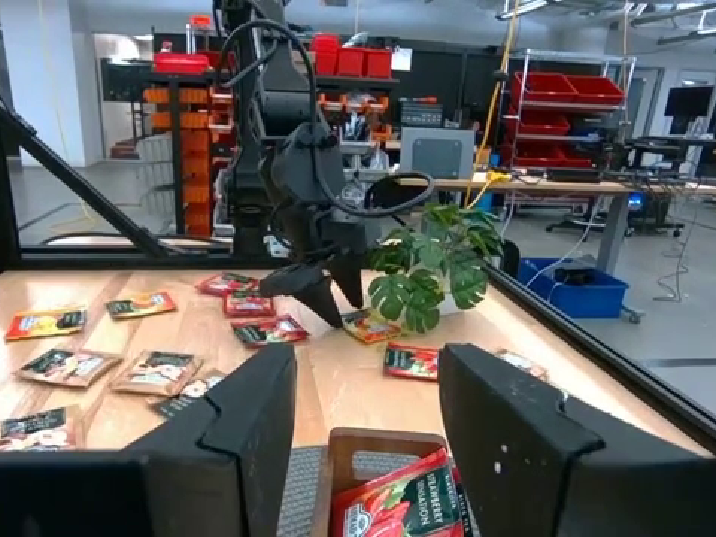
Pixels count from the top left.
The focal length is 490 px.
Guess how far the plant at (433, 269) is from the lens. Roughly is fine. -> 2 feet.
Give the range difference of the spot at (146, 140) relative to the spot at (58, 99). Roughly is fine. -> -6 feet.
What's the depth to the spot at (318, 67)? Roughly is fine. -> 7 feet.
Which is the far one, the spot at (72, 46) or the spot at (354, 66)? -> The spot at (72, 46).
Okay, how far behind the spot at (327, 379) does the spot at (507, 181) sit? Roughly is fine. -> 7 feet.
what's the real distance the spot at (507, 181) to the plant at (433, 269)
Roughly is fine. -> 7 feet.
